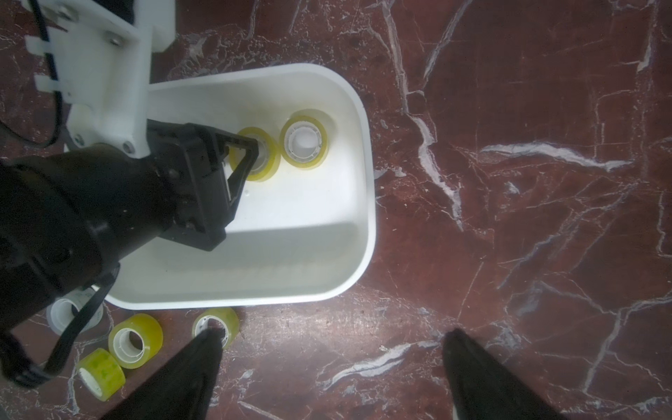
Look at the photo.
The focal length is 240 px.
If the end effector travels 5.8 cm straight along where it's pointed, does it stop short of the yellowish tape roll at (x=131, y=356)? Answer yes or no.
Yes.
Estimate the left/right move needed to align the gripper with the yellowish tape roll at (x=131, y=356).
Left 0.216 m.
